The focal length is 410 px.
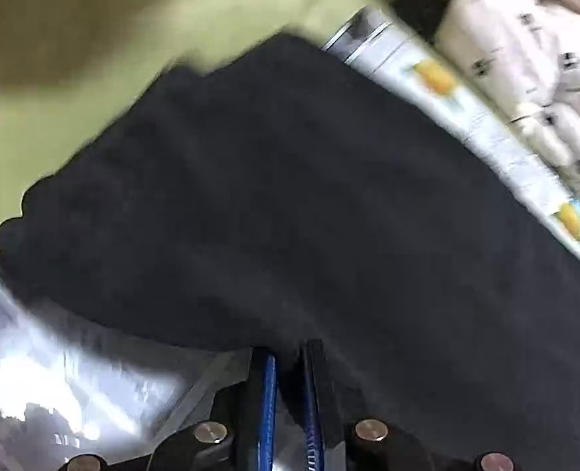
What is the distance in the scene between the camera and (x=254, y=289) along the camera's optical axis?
13.9 cm

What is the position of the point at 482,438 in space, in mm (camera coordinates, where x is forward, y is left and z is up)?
(155, -88, -92)

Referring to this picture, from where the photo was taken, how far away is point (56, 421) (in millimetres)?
103

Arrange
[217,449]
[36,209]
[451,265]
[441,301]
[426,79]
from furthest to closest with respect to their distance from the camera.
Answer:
[426,79] → [451,265] → [441,301] → [36,209] → [217,449]

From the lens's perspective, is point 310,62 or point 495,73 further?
point 495,73

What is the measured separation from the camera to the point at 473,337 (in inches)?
7.32

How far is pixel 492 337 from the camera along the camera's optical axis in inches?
7.63

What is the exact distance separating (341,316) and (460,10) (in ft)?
1.82

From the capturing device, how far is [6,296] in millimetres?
112

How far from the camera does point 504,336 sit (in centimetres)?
20.0

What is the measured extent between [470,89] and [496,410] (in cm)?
51.0

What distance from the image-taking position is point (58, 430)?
0.10 m

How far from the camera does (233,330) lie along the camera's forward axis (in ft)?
0.41

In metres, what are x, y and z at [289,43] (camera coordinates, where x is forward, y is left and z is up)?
(0.294, 0.001, 0.150)

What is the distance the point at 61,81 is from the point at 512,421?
0.966 feet

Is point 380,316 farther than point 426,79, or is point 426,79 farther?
point 426,79

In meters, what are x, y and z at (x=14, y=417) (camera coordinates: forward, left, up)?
(0.095, 0.085, -0.055)

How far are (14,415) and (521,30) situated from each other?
66.6 centimetres

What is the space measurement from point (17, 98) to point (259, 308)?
0.16 m

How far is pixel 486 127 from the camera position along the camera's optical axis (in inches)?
16.99

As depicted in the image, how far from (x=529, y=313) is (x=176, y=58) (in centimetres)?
28.6

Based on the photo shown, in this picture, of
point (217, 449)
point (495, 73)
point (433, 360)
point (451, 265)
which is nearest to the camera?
point (217, 449)

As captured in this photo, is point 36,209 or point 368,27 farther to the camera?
point 368,27
